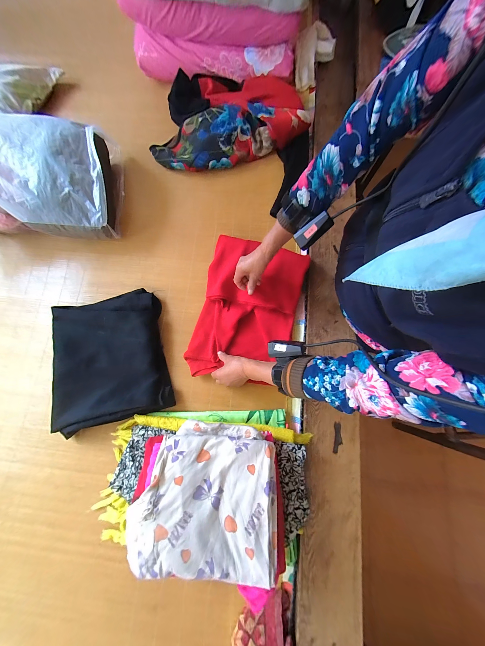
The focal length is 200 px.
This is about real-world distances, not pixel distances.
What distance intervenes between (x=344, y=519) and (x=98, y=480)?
1.924 ft

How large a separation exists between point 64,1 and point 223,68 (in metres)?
0.748

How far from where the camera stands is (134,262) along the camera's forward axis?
625mm

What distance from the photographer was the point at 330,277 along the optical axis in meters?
0.559

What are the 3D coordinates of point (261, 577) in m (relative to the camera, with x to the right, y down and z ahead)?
(0.031, 0.425, 0.342)

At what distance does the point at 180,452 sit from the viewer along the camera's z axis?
1.319 ft

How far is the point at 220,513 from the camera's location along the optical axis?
0.378m

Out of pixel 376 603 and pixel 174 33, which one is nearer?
pixel 174 33

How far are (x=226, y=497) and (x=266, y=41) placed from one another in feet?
3.977

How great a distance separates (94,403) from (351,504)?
646mm

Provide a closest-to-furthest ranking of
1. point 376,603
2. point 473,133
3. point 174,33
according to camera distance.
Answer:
1. point 473,133
2. point 174,33
3. point 376,603

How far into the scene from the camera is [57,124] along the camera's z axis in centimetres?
54.4

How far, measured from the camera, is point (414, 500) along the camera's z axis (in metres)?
1.459

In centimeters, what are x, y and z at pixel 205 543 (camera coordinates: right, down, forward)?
(-6.5, 38.4, 35.6)

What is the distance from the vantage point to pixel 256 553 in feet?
1.151

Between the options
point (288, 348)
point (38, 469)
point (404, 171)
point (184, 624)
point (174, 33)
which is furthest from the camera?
point (174, 33)

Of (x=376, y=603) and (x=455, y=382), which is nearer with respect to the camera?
(x=455, y=382)

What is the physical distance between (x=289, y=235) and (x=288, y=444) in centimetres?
45.0

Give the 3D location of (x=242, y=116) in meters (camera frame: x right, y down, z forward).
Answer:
(0.000, -0.616, 0.609)

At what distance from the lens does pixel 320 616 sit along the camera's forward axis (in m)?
0.420

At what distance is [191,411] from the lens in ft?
1.731

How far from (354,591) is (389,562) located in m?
1.275
